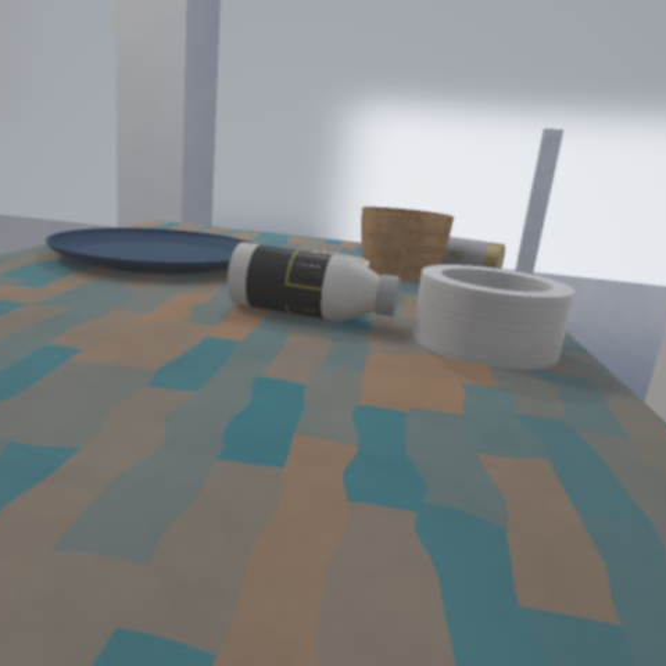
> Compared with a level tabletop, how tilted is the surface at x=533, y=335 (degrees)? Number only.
90
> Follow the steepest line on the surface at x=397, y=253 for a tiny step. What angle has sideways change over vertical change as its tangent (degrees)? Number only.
10
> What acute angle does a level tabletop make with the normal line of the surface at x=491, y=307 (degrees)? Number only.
0
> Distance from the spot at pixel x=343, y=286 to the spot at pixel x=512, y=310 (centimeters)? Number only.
11.7
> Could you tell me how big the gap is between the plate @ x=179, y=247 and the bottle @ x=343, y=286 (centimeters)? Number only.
6.7
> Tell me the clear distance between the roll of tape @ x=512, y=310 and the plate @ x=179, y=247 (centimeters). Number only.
20.1
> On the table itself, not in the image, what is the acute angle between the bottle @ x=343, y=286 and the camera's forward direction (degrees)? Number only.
78
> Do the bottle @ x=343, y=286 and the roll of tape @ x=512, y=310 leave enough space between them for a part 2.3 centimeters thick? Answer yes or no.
No
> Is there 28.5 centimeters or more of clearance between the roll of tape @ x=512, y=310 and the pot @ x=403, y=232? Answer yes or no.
No
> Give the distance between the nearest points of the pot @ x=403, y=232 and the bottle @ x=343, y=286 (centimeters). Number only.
16.5
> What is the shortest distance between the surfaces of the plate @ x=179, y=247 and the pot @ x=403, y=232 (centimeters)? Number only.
11.3
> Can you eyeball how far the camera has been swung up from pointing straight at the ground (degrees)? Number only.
73
